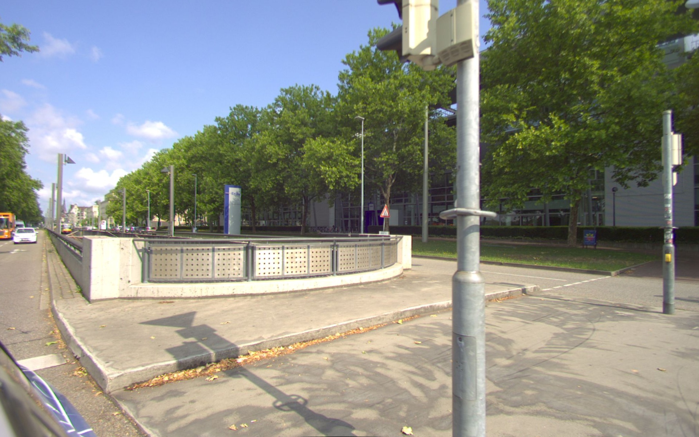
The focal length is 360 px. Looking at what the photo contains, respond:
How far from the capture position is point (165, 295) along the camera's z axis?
16.9 ft

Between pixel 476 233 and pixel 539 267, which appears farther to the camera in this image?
pixel 476 233

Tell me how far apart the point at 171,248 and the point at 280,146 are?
44.2 ft

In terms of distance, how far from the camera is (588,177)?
55.3ft

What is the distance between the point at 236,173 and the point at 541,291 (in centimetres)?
4195

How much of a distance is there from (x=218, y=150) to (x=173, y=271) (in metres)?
49.3

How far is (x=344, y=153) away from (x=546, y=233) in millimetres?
17167

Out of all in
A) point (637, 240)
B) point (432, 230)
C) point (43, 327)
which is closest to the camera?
point (43, 327)

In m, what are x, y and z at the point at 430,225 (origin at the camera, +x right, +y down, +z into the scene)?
(10.94, 1.04, 45.99)

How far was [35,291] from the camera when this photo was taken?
33.8 ft

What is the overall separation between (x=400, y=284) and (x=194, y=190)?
56673mm

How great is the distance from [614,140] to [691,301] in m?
9.34

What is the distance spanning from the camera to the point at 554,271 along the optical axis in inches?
561

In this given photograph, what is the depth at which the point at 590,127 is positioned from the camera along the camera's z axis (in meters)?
15.7

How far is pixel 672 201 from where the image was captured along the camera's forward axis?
31.4 metres

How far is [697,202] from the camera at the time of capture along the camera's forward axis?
30.2 meters

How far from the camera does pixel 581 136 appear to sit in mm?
16309

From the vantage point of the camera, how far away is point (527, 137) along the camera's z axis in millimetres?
19230

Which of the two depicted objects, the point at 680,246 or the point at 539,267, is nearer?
the point at 539,267

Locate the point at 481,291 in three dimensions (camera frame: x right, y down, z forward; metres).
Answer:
(3.21, 1.69, 8.50)

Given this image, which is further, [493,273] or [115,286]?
[493,273]

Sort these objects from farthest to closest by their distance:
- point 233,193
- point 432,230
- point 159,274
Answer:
1. point 233,193
2. point 432,230
3. point 159,274

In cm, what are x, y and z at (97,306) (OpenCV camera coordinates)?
(-490, 171, 722)
